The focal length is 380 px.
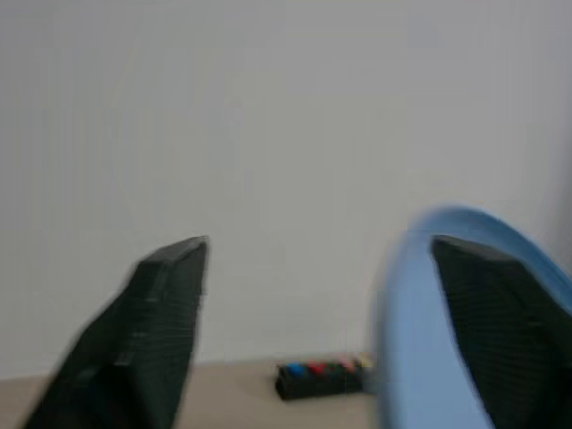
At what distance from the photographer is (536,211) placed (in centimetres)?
87.5

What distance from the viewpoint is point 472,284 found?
0.083m

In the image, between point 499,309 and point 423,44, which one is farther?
point 423,44

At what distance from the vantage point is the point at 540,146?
0.847 meters

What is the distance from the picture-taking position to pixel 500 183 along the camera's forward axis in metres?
0.830

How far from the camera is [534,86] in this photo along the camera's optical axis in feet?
2.688

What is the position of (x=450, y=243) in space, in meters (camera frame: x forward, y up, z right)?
(0.096, -0.008, 0.042)

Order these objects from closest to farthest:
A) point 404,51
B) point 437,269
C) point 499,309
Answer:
1. point 499,309
2. point 437,269
3. point 404,51

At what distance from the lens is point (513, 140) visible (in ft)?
2.700

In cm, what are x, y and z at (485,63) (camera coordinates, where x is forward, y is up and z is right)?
(78.5, 32.1, 42.3)

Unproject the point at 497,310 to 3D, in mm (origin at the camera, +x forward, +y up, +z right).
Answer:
(73, -19, 42)

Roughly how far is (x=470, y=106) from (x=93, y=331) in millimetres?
876

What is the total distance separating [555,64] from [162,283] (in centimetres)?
104.0

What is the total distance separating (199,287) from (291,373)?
52.3 centimetres

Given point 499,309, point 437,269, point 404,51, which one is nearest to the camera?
point 499,309

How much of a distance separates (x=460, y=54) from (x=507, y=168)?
273 millimetres

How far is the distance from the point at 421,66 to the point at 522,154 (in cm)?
31.4

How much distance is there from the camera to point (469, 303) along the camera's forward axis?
84 mm

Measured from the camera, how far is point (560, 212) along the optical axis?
89.9 centimetres

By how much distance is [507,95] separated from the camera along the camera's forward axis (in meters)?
0.805

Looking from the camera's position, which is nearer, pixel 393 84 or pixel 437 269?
pixel 437 269

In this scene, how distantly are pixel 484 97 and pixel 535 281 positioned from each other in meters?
0.857

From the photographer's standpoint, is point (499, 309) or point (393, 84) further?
point (393, 84)
